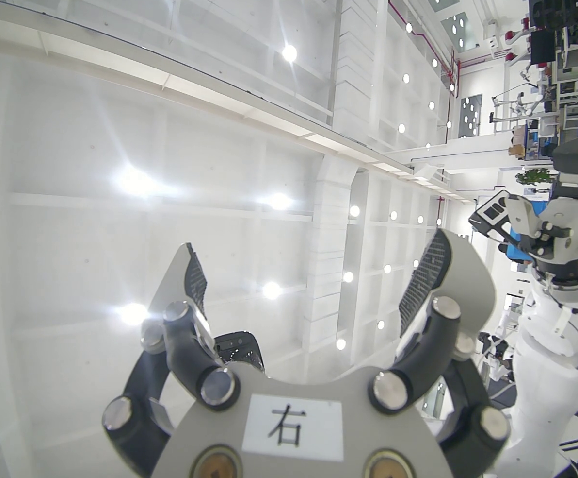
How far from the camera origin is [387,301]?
779.1 centimetres

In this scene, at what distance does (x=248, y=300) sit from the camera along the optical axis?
193.21 inches

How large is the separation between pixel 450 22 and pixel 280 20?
7.017m

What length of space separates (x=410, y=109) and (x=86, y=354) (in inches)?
408.28

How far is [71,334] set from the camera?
3370 mm

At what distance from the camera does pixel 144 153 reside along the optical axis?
3664 millimetres

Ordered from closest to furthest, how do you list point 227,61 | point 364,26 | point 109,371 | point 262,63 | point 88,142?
point 88,142 → point 109,371 → point 227,61 → point 262,63 → point 364,26

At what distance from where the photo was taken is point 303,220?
547.9 centimetres

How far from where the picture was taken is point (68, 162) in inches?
124.01

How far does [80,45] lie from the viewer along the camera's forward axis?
2326mm

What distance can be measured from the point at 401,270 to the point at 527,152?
4773 millimetres

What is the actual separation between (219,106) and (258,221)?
2227 millimetres

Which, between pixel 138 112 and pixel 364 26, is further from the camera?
pixel 364 26

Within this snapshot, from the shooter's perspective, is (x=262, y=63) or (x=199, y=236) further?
(x=262, y=63)

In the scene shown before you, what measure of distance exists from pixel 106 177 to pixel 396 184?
764.3 centimetres

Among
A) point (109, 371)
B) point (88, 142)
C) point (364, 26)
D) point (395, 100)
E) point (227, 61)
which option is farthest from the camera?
point (395, 100)

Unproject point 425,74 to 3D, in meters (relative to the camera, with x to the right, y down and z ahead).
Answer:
(4.798, -5.756, 7.471)

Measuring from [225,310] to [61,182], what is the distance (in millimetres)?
3320

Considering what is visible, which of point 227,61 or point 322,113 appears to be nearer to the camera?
point 227,61

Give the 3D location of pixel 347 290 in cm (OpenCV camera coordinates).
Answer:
(177.7, 148.7, 681.5)

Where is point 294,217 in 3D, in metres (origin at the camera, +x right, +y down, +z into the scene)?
(0.181, -0.507, 5.325)

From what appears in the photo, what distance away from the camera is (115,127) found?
339.3cm

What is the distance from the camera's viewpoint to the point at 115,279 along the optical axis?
3.664m
